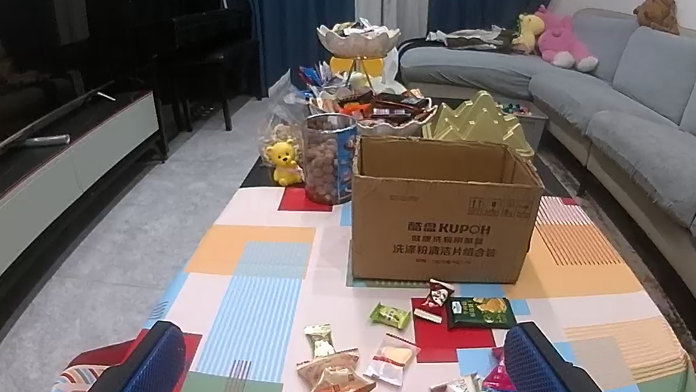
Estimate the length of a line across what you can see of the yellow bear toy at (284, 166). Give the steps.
True size ≈ 8.7 cm
Endpoints: (278, 142), (290, 185)
Apparent size = √((290 − 278)² + (185 − 142)²) = 45 px
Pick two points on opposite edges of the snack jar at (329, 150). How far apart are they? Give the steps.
True size ≈ 16.3 cm
Endpoints: (329, 114), (329, 203)
Apparent size = 203 − 114 = 89 px
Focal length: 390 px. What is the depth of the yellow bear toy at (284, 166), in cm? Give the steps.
Depth = focal length × true size ÷ apparent size = 390 × 8.7 ÷ 45 = 75.4 cm
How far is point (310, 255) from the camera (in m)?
0.575
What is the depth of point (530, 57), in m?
2.233
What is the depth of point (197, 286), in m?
0.515
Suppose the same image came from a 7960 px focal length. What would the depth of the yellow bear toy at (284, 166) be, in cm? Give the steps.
Depth = focal length × true size ÷ apparent size = 7960 × 8.7 ÷ 45 = 1538.9 cm
